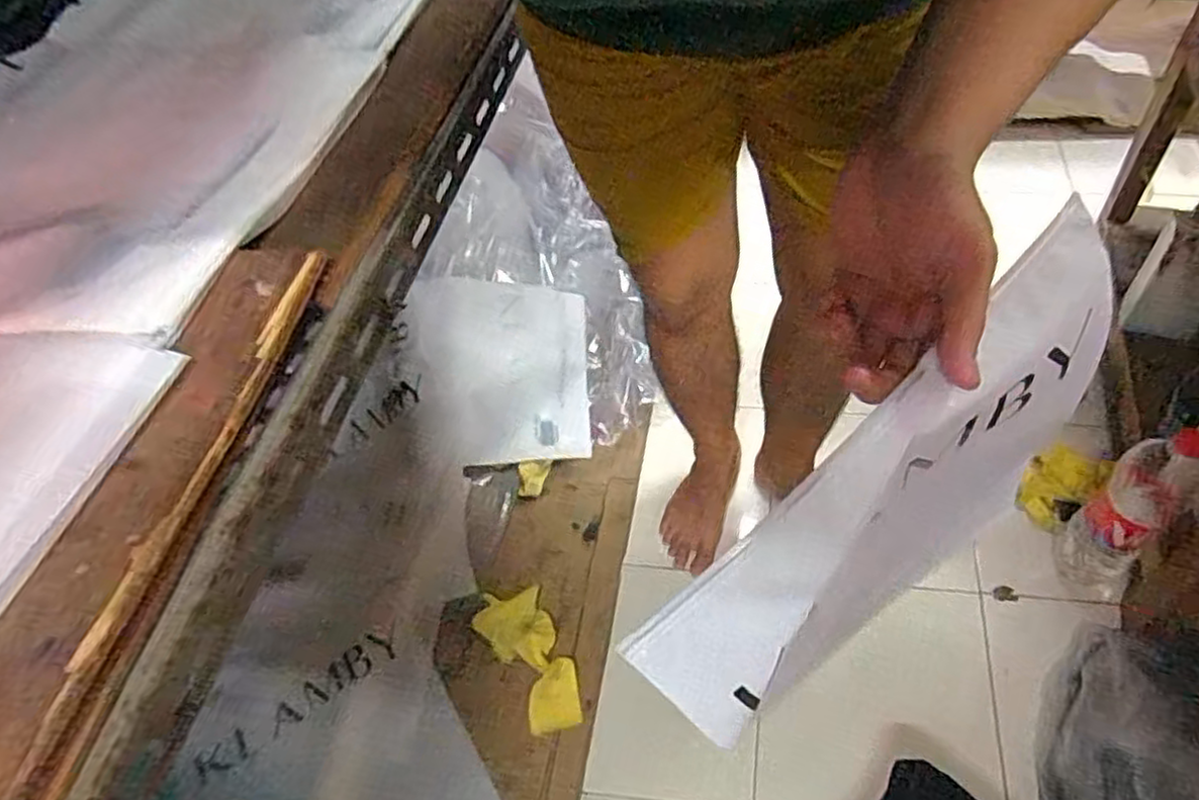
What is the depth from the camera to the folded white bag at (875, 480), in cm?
32.6
